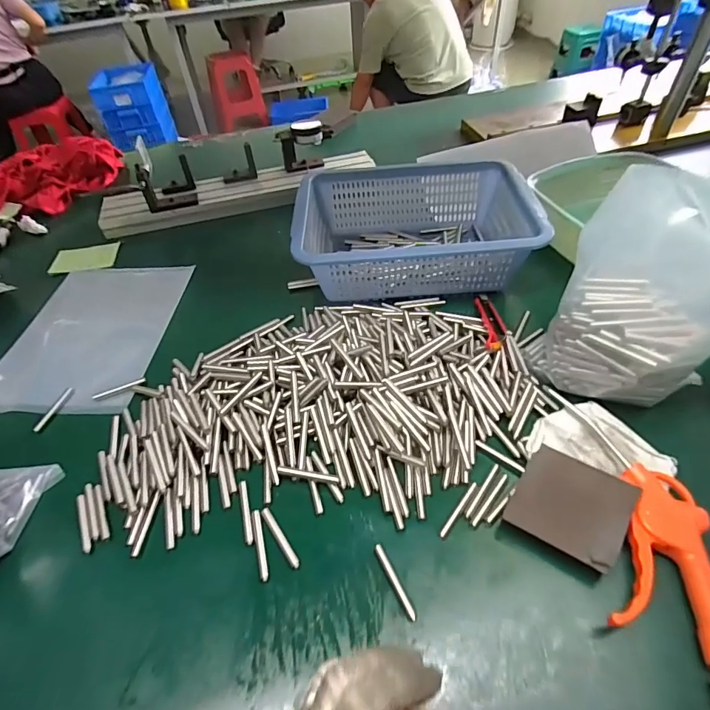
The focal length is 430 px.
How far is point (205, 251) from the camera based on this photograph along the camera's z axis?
27.26 inches

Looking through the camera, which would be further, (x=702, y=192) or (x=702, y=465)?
(x=702, y=465)

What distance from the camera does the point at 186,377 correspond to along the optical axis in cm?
48.1

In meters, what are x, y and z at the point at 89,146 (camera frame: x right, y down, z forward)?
(-0.539, -0.425, 0.873)

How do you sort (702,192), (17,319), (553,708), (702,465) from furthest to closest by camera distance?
(17,319) > (702,465) > (702,192) > (553,708)

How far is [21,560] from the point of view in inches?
15.26

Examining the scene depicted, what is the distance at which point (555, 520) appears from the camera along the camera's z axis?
332 millimetres

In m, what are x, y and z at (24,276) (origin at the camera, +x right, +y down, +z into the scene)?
(-0.552, -0.130, 0.716)

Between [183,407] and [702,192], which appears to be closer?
[702,192]

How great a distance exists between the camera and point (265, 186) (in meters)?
0.80

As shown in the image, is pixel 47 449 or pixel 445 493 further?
pixel 47 449

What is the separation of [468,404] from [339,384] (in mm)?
133

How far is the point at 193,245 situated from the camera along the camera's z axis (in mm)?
720

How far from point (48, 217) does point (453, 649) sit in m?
0.97

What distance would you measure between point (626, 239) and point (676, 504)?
0.23m

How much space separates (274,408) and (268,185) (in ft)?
1.74

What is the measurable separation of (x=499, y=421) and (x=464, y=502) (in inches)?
3.67

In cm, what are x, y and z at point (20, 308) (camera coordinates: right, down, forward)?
(-53.5, -7.5, 68.6)

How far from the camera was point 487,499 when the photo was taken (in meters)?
0.37

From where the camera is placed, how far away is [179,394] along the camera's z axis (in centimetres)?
46.2

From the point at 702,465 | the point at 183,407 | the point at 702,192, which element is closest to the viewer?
the point at 702,192

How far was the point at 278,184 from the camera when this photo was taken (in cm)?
81.0

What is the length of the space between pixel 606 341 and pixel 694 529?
0.16 metres
